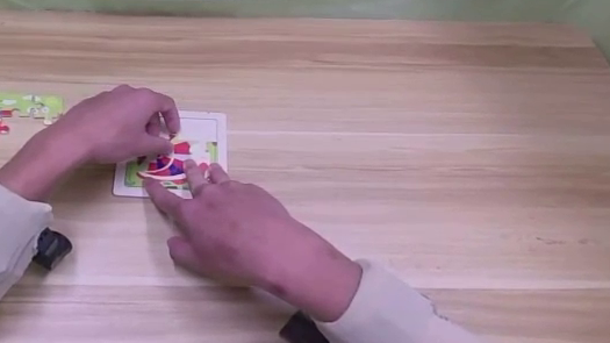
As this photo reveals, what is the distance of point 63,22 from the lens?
58.0 cm

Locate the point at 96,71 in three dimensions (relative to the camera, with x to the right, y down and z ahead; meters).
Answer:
(-0.227, -0.118, 0.561)

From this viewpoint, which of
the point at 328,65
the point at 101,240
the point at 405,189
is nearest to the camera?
the point at 101,240

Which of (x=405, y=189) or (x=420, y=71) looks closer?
(x=405, y=189)

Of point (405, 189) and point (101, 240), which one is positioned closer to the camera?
point (101, 240)

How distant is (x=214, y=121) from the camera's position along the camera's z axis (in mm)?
566

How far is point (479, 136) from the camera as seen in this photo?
64.4 centimetres

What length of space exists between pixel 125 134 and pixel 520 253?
0.381 metres

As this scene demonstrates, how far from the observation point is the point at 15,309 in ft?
1.444

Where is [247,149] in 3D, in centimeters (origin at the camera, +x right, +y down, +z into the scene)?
(-5.7, -2.4, 56.3)

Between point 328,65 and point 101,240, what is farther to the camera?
point 328,65

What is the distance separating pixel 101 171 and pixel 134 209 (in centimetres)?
5.5

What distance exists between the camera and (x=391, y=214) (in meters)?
0.567

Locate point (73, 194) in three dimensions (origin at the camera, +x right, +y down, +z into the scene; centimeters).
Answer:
(-21.8, 2.9, 49.6)

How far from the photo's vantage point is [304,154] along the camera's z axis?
1.895ft

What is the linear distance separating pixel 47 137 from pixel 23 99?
0.154 m

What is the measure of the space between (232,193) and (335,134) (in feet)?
0.630

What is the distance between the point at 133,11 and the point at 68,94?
0.152 metres

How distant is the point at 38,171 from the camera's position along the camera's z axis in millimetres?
383

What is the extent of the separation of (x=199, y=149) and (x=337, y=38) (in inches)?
9.84

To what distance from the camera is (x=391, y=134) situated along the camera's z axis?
61.8 centimetres

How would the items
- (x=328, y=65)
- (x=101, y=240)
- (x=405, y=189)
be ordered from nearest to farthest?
(x=101, y=240)
(x=405, y=189)
(x=328, y=65)

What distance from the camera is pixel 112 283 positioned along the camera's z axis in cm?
46.9
